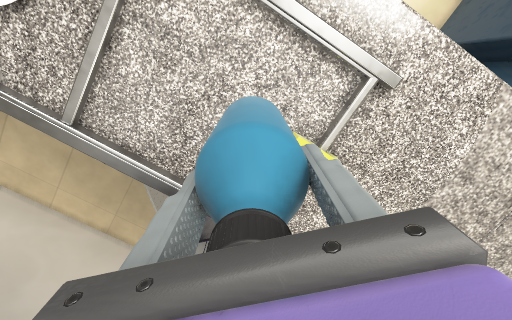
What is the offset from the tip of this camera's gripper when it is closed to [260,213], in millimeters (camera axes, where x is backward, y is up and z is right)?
(93, -10, 2)

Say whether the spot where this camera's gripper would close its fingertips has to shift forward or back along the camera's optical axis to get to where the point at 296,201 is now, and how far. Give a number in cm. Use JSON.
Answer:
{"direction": "back", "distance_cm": 5.6}

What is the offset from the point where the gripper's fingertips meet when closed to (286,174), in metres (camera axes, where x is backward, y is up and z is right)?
(0.061, 0.002, 0.016)

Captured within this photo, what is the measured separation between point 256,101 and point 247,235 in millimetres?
171

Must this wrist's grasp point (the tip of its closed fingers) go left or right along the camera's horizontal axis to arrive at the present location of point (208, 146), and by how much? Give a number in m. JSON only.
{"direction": "left", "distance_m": 0.025}

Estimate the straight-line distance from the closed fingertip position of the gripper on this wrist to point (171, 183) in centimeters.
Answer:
53.0

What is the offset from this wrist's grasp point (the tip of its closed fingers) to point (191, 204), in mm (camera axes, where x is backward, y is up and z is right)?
(43, -16, -35)

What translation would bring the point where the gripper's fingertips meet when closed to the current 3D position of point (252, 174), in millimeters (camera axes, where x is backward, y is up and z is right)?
(70, 2, -1)

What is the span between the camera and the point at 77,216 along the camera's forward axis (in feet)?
5.84

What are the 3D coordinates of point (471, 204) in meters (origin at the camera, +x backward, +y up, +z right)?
(-0.723, -0.125, 0.603)

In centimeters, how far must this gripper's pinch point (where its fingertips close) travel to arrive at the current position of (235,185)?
7.3

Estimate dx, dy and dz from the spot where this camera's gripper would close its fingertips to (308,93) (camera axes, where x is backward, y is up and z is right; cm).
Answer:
(-43.4, 16.9, 12.7)

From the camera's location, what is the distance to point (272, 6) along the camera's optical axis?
53.2cm

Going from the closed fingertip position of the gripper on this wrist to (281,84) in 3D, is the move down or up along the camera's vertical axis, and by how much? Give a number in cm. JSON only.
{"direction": "up", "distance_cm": 18.8}

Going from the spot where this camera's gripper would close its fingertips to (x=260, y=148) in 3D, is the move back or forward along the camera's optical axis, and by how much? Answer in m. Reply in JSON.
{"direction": "back", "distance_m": 0.057}

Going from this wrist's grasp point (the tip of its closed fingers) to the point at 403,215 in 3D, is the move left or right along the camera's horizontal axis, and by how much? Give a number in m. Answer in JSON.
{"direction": "right", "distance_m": 0.041}

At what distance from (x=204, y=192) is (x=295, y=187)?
0.152ft

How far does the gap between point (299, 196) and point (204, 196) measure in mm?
49

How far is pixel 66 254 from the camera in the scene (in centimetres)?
155.3

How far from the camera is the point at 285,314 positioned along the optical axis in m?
0.05
